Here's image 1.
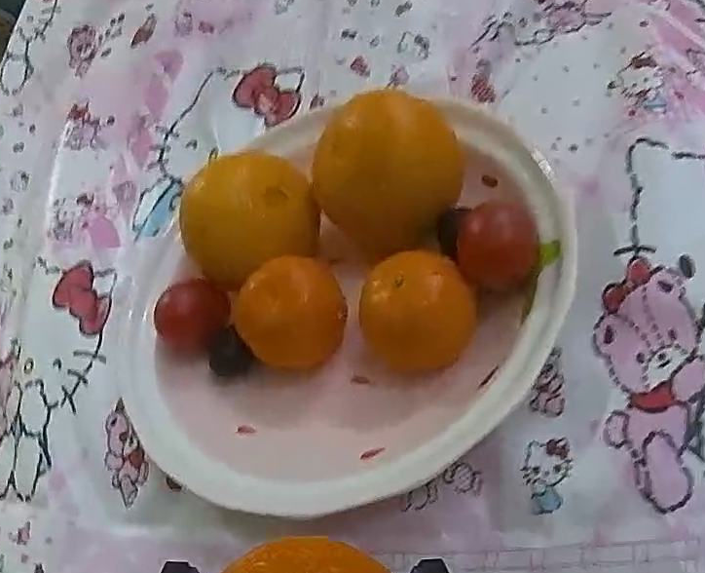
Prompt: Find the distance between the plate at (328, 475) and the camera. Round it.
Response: 20 cm.

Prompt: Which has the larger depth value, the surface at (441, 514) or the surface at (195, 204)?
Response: The surface at (195, 204).

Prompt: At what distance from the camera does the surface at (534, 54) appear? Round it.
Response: 27 cm.

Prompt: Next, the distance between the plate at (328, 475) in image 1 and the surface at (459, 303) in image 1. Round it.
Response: 7 cm.

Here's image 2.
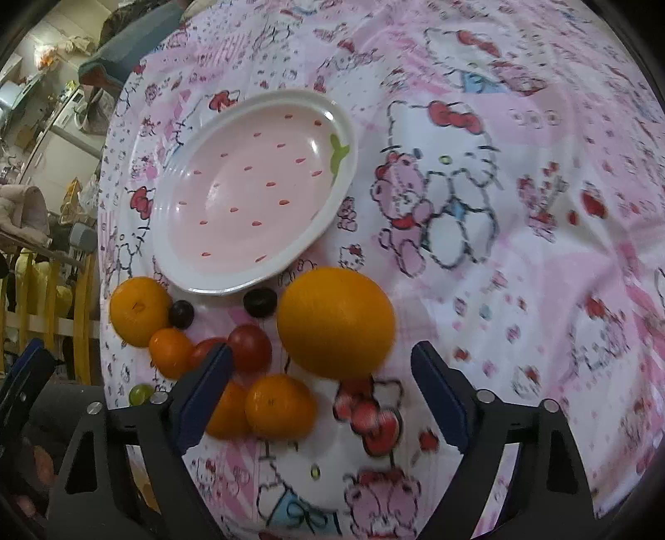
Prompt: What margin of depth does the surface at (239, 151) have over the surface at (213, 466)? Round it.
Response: 8 cm.

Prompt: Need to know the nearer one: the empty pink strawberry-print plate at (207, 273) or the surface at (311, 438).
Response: The surface at (311, 438).

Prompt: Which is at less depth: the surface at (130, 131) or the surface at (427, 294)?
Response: The surface at (427, 294).

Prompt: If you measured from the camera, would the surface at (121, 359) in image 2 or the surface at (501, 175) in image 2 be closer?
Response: The surface at (501, 175) in image 2.

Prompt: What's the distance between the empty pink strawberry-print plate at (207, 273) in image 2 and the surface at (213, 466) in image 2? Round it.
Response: 15 cm.

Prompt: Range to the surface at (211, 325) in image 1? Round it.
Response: 25 cm.

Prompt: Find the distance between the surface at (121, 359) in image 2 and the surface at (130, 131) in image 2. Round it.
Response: 37 cm.

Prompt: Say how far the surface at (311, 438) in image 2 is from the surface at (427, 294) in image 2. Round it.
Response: 11 cm.

